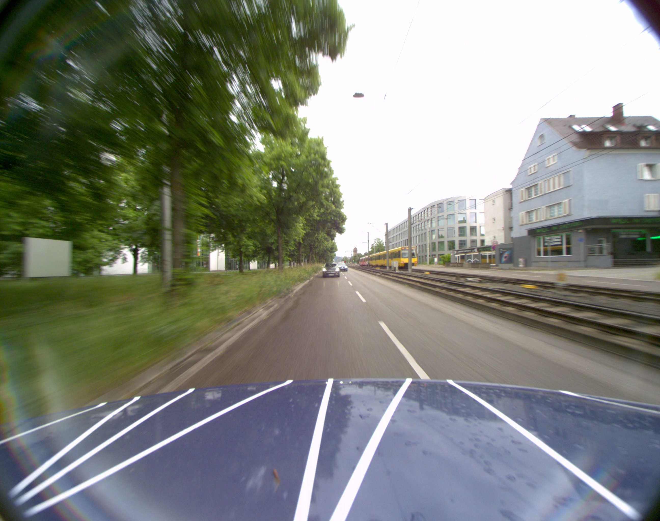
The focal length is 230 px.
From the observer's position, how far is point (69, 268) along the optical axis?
13.4 m

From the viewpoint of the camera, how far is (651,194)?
74.7 feet

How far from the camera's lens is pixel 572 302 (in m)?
7.83

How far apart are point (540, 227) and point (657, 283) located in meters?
16.0

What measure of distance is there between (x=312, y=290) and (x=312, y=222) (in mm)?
12701

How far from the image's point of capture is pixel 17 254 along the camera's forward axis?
13.4m

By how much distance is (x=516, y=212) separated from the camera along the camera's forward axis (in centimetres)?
3147

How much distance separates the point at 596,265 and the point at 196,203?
32.7m

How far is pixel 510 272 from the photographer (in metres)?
23.4

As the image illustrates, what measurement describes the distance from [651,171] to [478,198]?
3823 centimetres

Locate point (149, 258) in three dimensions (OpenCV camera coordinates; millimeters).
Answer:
(-18603, -440, 23680)

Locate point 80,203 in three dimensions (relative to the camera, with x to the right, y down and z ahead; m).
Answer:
(-9.43, -2.24, 8.71)

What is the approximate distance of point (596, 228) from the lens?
73.2 feet

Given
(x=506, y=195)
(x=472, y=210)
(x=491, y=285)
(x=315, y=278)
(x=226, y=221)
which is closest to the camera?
(x=491, y=285)

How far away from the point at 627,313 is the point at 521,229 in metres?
30.3

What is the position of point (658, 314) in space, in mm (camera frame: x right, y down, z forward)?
(8866, 1391, 6282)

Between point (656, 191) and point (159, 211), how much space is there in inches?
1645

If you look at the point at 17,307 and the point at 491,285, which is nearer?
the point at 17,307

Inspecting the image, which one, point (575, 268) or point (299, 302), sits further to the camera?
point (575, 268)

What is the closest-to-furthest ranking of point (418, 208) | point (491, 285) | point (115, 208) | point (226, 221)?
1. point (115, 208)
2. point (491, 285)
3. point (226, 221)
4. point (418, 208)

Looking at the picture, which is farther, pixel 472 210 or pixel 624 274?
pixel 472 210

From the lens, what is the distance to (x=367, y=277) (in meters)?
21.5

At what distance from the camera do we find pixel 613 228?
22.7 meters
